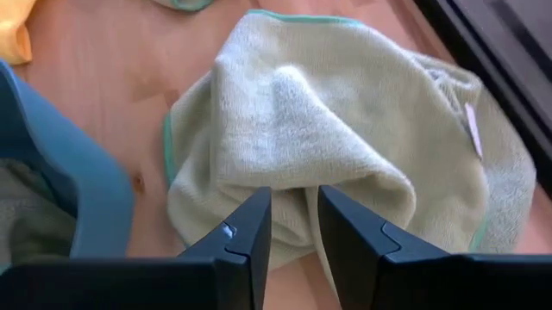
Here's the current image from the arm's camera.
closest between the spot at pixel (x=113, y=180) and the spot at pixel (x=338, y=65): the spot at pixel (x=113, y=180)
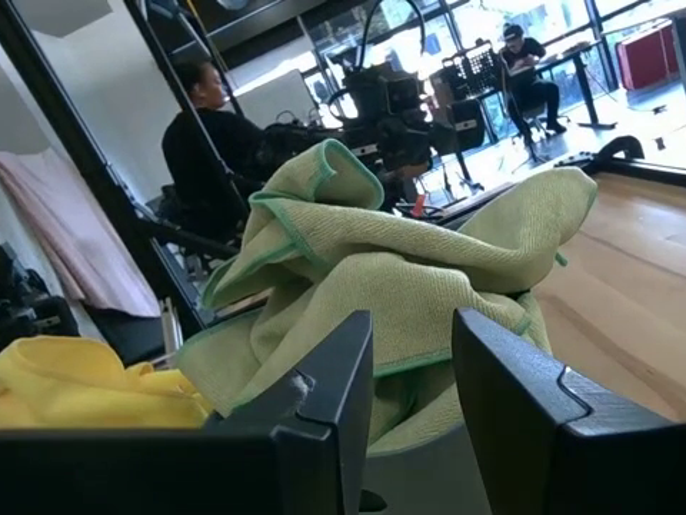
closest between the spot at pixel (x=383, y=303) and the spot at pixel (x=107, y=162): the spot at pixel (x=383, y=303)
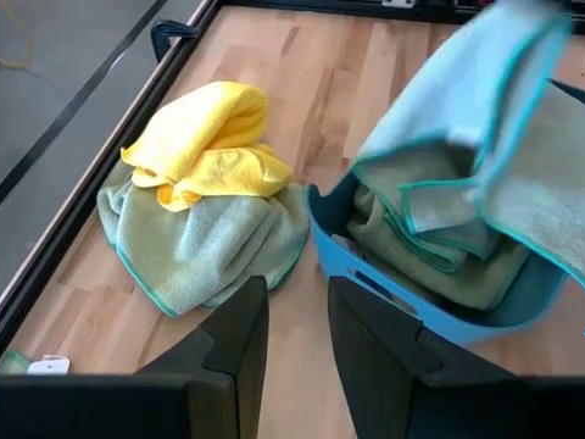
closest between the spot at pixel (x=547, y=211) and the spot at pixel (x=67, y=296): the spot at pixel (x=547, y=211)
